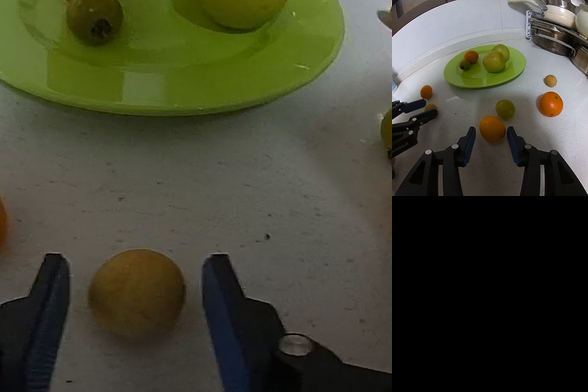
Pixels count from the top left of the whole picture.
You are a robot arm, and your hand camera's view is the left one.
A grasp on the small yellow-brown fruit @ <136, 292> requires a jaw opening of about 2.9 cm.
